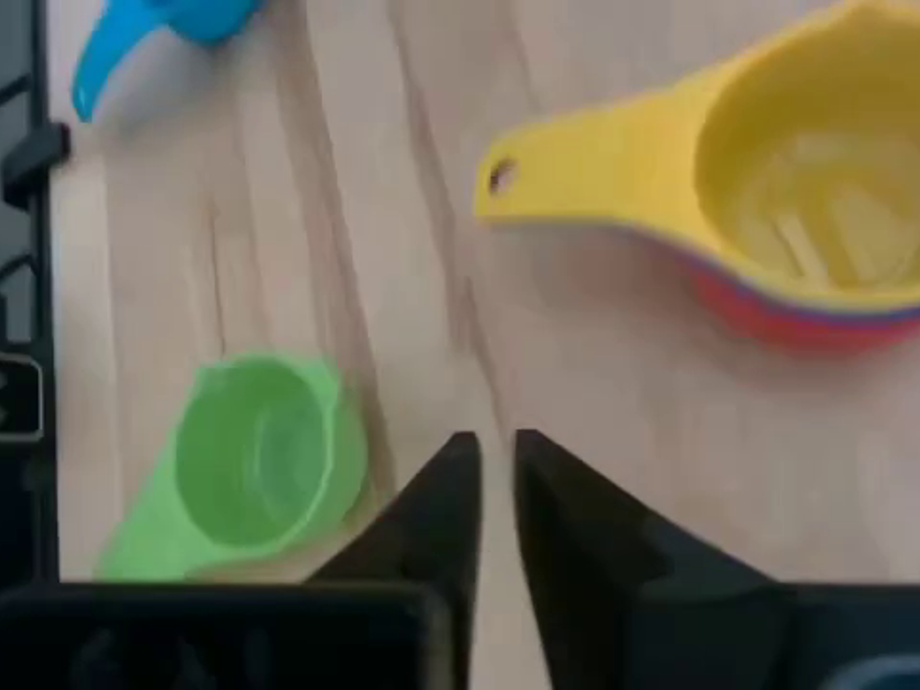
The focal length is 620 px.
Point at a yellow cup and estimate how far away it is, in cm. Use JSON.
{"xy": [832, 163], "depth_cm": 17.9}
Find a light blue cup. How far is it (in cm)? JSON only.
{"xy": [115, 35], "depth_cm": 31.4}
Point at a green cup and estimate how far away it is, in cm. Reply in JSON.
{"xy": [252, 489], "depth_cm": 24.8}
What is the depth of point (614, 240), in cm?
22.4
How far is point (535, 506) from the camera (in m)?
0.090
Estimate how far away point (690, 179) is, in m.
0.155
